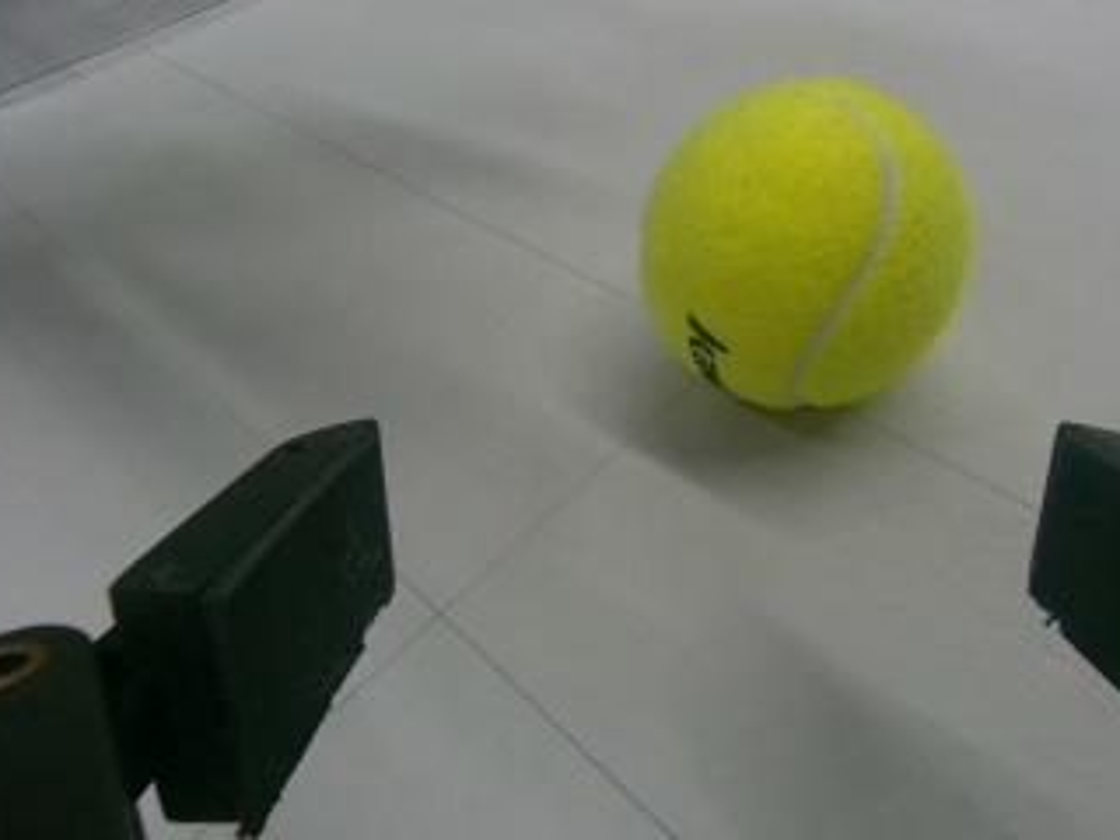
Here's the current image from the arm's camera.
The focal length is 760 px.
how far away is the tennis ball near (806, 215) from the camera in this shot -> About 131 mm
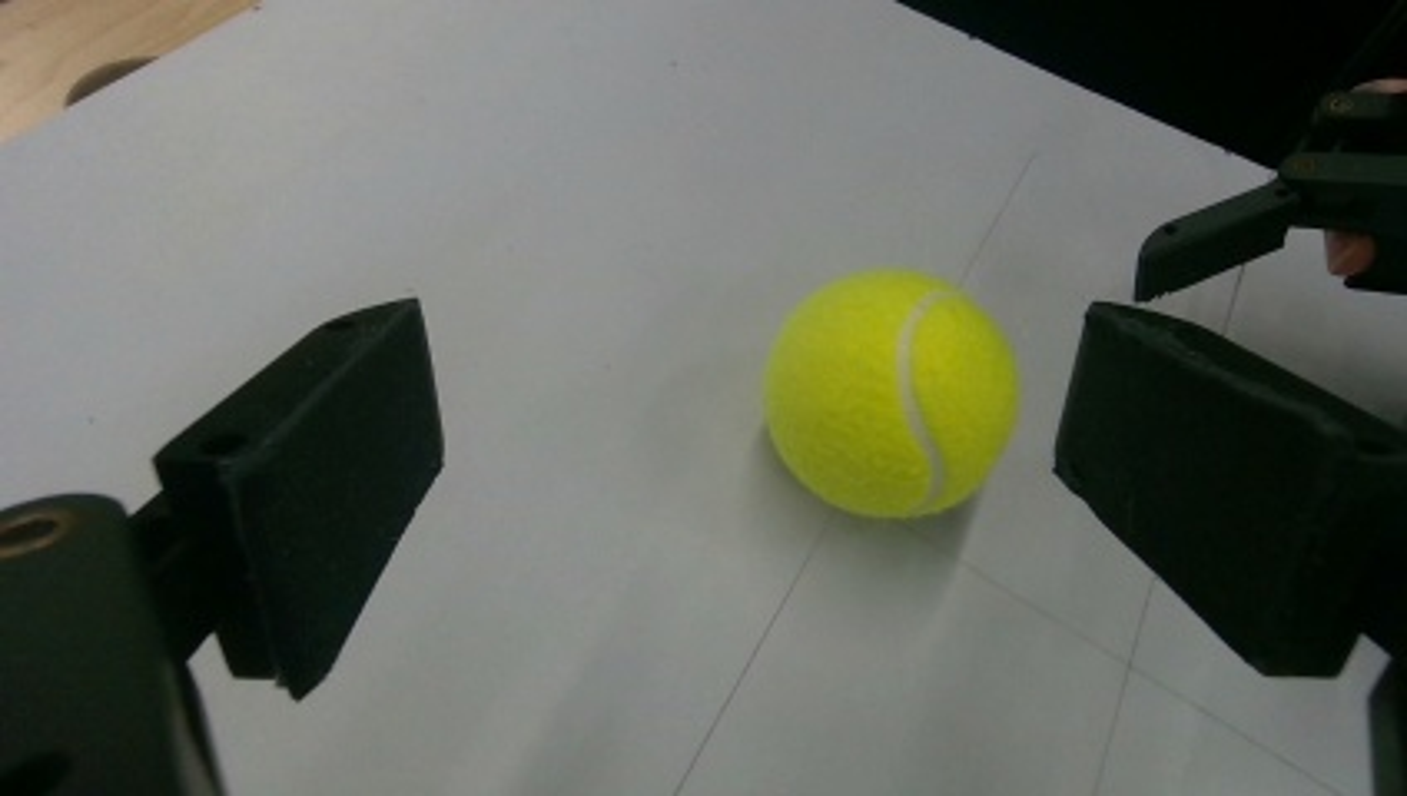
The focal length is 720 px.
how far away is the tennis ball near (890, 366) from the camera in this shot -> About 166 mm
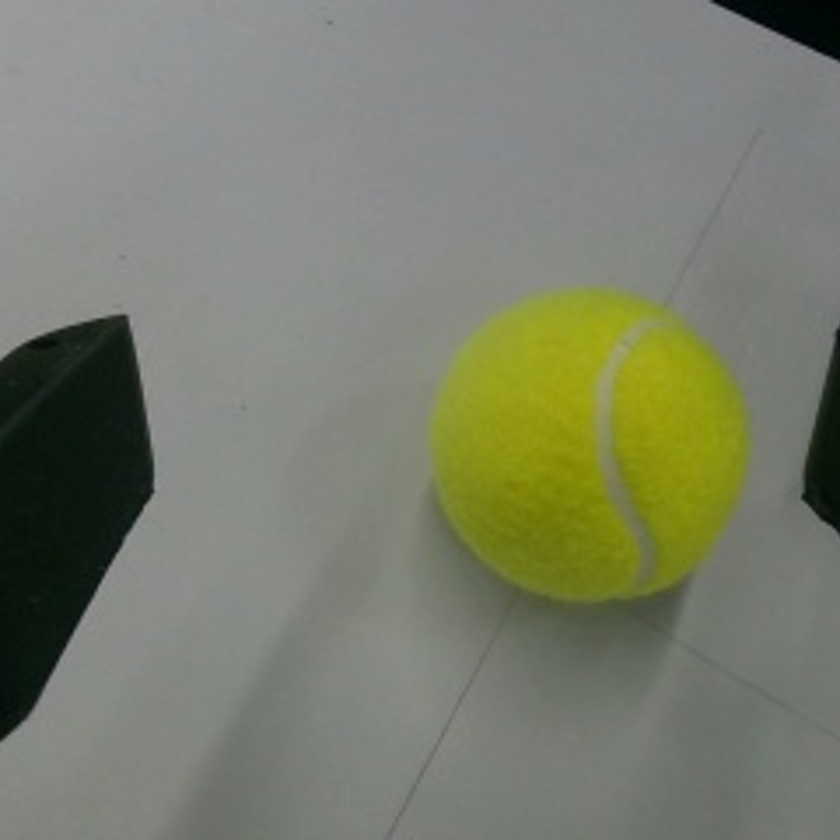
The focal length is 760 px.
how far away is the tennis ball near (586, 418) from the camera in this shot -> About 135 mm
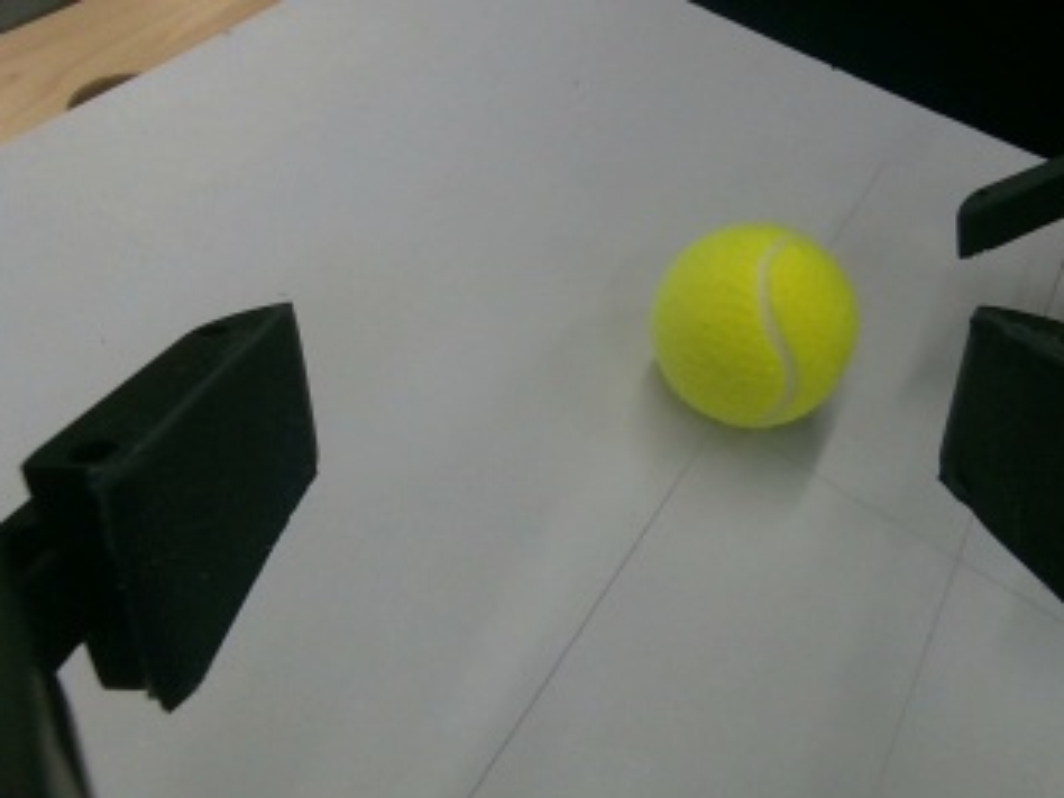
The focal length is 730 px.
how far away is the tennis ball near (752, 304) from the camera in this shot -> About 214 mm
